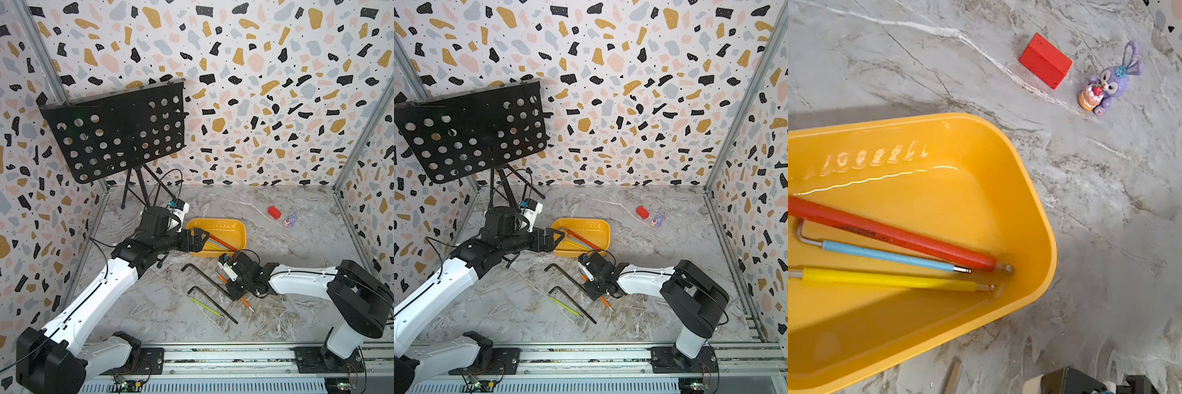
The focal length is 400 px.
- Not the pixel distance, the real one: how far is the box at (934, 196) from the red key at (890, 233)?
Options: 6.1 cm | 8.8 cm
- 6.1 cm
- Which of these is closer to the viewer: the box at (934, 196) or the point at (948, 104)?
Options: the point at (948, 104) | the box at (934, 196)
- the box at (934, 196)
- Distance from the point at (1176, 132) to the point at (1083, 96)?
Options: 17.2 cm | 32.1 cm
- 17.2 cm
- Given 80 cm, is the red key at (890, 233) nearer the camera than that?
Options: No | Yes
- Yes
